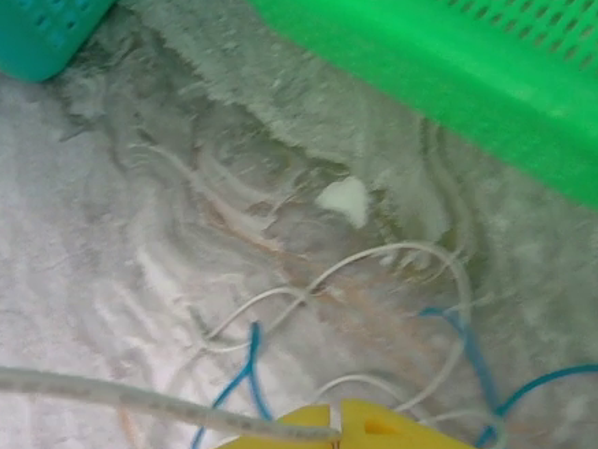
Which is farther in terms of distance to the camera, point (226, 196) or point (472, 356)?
point (226, 196)

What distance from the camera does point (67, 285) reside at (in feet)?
0.712

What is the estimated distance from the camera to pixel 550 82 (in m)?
0.096

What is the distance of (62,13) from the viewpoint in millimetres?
237

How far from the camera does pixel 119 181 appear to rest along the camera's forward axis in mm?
230

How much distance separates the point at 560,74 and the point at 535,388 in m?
0.108

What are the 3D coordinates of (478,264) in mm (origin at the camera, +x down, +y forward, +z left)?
(14, 183, -63)

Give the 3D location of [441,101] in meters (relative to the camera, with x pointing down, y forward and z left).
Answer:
(-0.039, 0.170, -0.046)

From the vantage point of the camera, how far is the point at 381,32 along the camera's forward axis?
0.370 feet

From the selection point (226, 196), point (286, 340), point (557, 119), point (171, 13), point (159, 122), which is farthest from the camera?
point (171, 13)

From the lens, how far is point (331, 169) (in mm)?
210

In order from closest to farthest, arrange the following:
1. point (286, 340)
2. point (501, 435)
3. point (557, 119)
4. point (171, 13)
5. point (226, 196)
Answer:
point (557, 119) < point (501, 435) < point (286, 340) < point (226, 196) < point (171, 13)

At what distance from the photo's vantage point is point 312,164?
21.3 centimetres

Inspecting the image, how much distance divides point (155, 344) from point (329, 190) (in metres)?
0.087

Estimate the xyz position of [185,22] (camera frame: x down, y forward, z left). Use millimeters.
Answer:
(-95, 256, 53)

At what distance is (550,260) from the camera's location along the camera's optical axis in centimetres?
17.8

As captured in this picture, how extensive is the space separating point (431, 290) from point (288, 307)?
0.051m

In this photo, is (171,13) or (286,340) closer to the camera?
(286,340)

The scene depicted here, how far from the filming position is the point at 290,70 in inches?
9.15

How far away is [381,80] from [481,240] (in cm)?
6.7

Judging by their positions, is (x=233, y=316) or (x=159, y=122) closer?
(x=233, y=316)

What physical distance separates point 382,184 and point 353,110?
0.036 m

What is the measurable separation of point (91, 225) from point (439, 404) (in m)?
0.154
